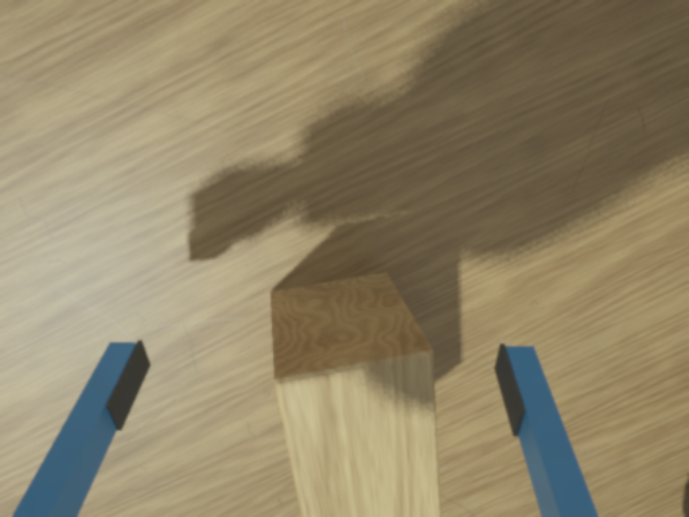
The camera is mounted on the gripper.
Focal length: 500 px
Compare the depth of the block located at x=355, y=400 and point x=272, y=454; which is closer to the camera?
The block located at x=355, y=400
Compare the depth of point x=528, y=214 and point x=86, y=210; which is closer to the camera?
Point x=86, y=210
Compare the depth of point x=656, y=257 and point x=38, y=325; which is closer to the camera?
Point x=38, y=325
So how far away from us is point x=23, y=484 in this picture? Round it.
Roughly 18 cm
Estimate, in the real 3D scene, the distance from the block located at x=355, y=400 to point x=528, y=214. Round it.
Roughly 9 cm
